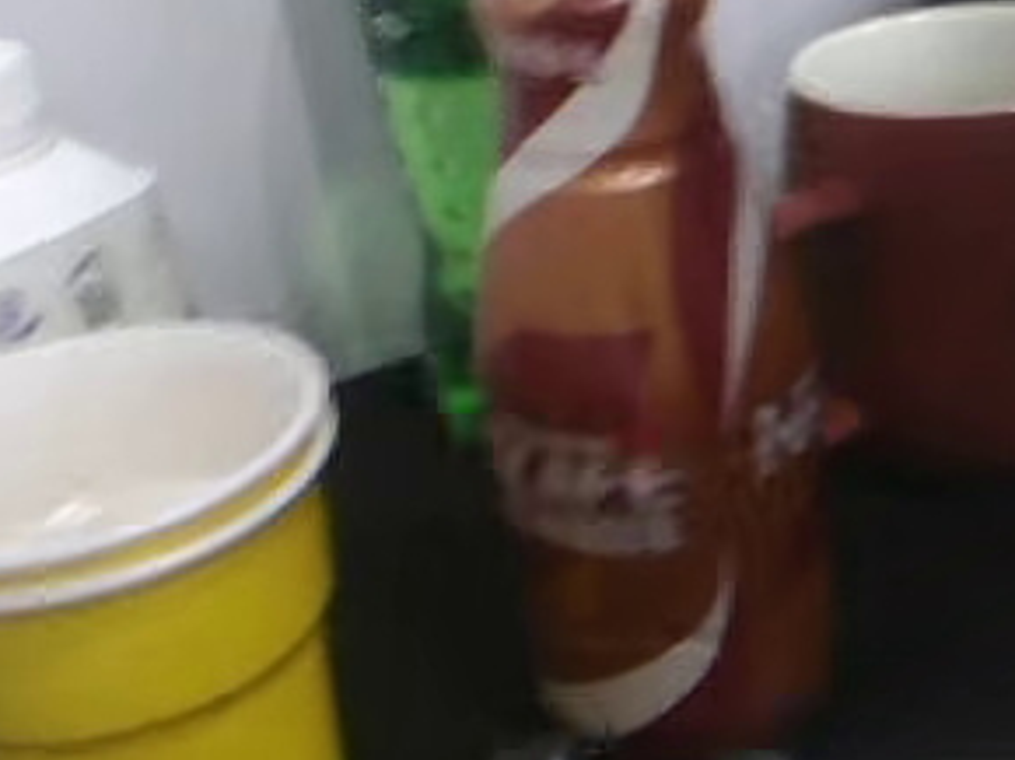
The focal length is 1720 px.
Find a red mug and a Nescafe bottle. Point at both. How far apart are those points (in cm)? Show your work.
Red mug: pixel (981, 208), depth ≈ 33.6 cm
Nescafe bottle: pixel (649, 355), depth ≈ 25.9 cm
Gap in the image plane ≈ 7.4 cm
Depth gap = 33.6 − 25.9 = 7.7 cm
Total distance = √(gap in the image plane² + depth gap²) = √(7.4² + 7.7²) = 10.7 cm
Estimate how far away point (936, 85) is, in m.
0.401
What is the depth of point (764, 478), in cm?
27.0
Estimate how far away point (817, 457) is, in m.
0.282
